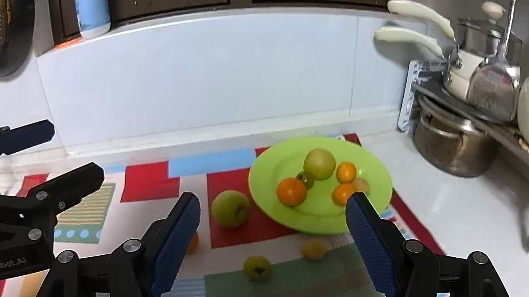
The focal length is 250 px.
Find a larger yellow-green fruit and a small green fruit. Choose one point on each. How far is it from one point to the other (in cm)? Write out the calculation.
Larger yellow-green fruit: at (320, 162), depth ~ 36.6 cm
Small green fruit: at (229, 209), depth ~ 29.3 cm
Gap across the image ~ 13.3 cm
Depth gap = 36.6 - 29.3 = 7.3 cm
Distance = sqrt(gap across the image**2 + depth gap**2) = sqrt(13.3**2 + 7.3**2) = 15.2 cm
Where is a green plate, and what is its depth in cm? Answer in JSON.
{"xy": [317, 215], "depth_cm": 32.0}
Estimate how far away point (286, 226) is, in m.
0.292
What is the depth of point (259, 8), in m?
0.405
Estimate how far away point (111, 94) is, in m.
0.359
